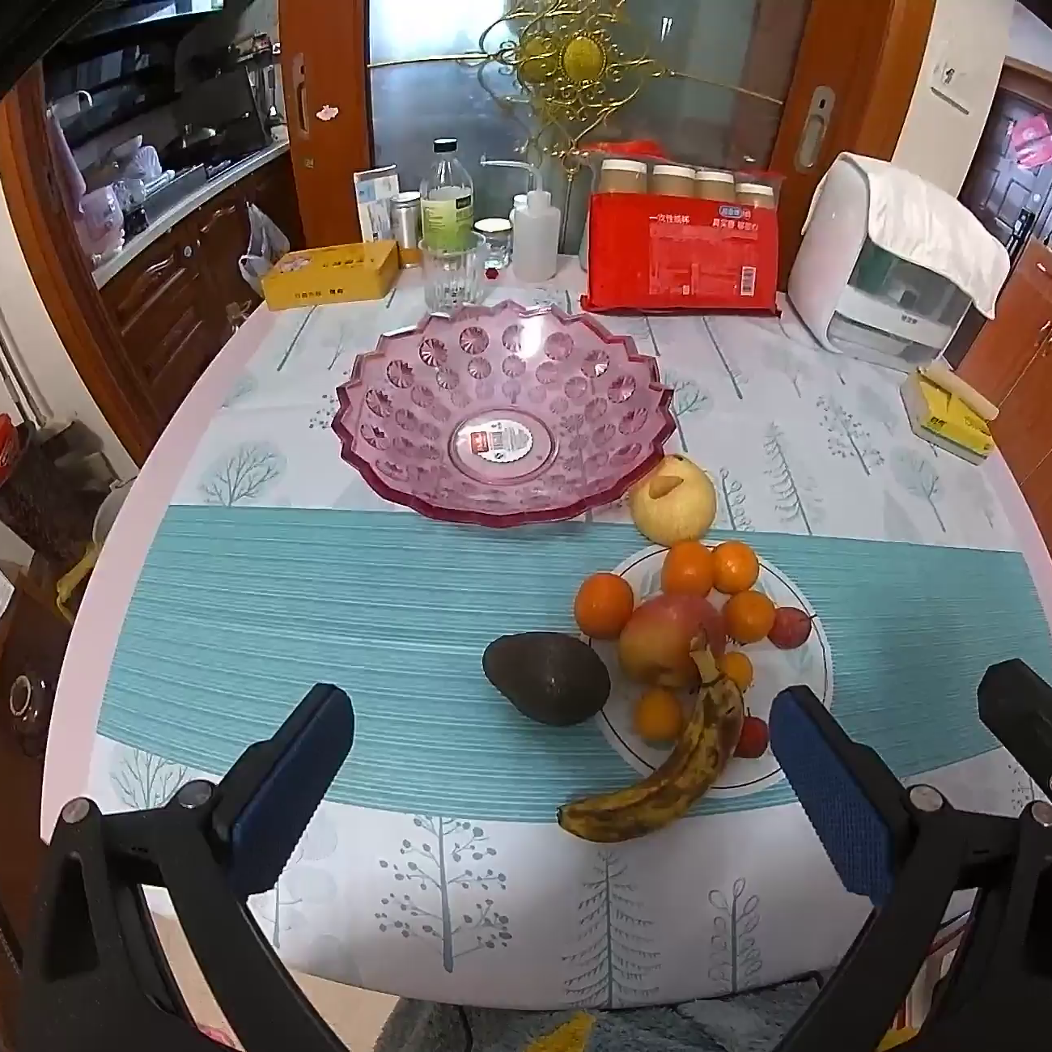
Operator: Going from the avocado at pixel [547, 676] to the empty pink bowl at pixel [506, 413], what are the camera-frame left/right, up/down and forward/back distances?
Robot: left 4.2 centimetres, up 20.4 centimetres, forward 17.8 centimetres
Operator: If the spotty banana stays put, which way does the empty pink bowl at pixel [506, 413] go to reach it, right or left?
Robot: right
Operator: Looking at this image, is the white plate at pixel [785, 672] placed to the right or the left of the avocado?
Robot: right
Operator: Taking the pear as the starting point, is the white plate at pixel [785, 672] up or down in the frame?
Robot: down
Operator: In camera-relative terms, what left/right, up/down and forward/back movement carries the big apple at pixel [668, 640] to the position of the spotty banana at pixel [664, 778]?
Robot: left 0.2 centimetres, down 8.4 centimetres, back 1.5 centimetres
Operator: Quick check: is the avocado too wide for fingers that open to 10 centimetres? Reply YES or NO.
Robot: NO
Operator: Which way along the image's horizontal axis does the pear need to go to meet the empty pink bowl at pixel [506, 413]? Reply with left or right.
Robot: left
